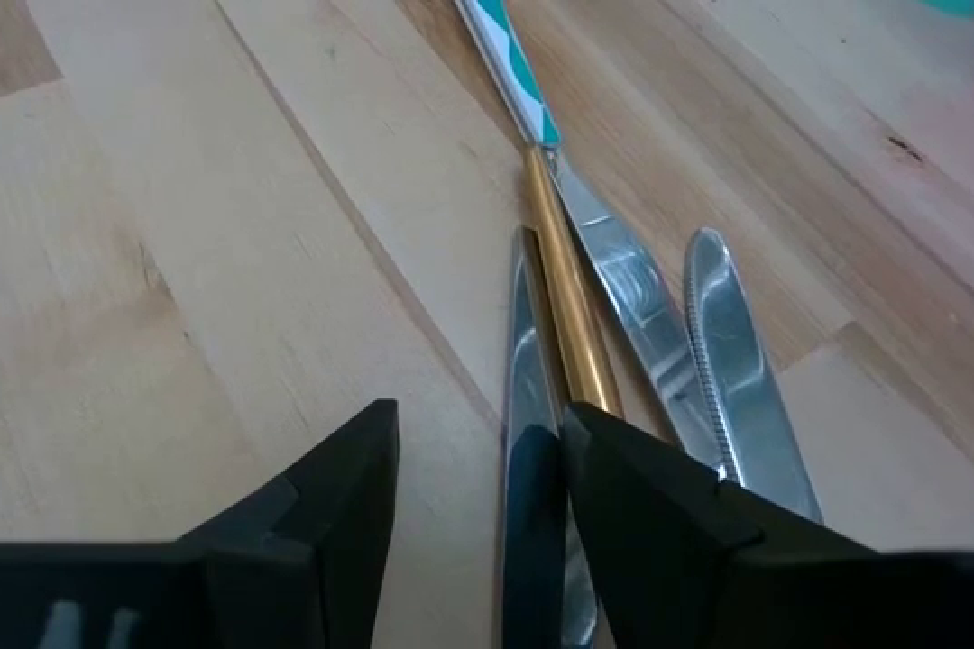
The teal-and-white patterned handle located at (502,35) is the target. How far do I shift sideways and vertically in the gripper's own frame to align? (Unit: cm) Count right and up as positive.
(+0.9, +7.4)
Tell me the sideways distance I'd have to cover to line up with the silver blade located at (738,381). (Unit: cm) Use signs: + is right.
+5.5
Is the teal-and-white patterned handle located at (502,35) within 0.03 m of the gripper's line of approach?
No
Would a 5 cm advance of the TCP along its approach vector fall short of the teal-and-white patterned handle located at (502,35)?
Yes
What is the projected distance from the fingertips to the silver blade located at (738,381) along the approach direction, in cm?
1.5
